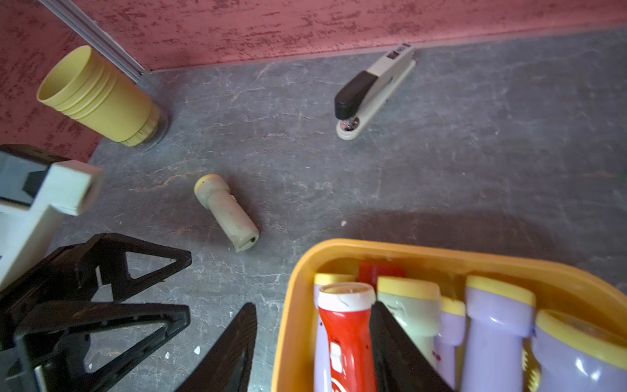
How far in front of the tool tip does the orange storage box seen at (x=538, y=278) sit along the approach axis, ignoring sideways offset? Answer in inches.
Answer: Estimated 2.3in.
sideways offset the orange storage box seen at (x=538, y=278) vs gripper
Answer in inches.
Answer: For the orange storage box seen at (x=538, y=278): 6.7in right.
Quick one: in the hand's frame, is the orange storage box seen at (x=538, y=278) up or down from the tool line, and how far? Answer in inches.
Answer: The up/down offset of the orange storage box seen at (x=538, y=278) from the tool axis, in the gripper's own frame, is 1.5in down.
